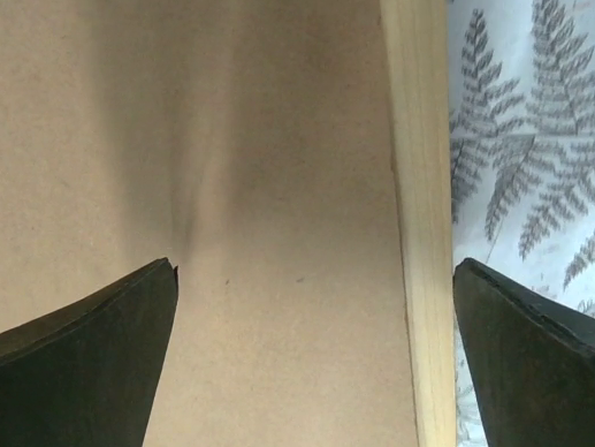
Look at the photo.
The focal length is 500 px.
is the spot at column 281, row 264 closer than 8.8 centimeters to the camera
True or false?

False.

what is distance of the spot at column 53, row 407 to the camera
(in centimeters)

About 8.3 centimeters.

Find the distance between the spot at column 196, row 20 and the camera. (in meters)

About 0.136 meters.

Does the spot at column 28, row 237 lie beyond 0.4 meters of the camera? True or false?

False.

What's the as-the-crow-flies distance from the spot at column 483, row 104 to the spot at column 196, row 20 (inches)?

About 3.3 inches.

